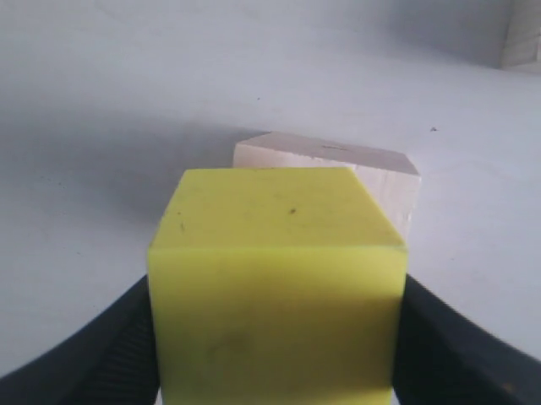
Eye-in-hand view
Which is nearer the left edge of the frame, the pale block located at x=385, y=172 or the yellow cube located at x=276, y=265? -> the yellow cube
To slide the pale block located at x=385, y=172 until it touches the yellow cube located at x=276, y=265, which way, right or left, must the pale block located at x=385, y=172 be pushed as seen in the image? -> left
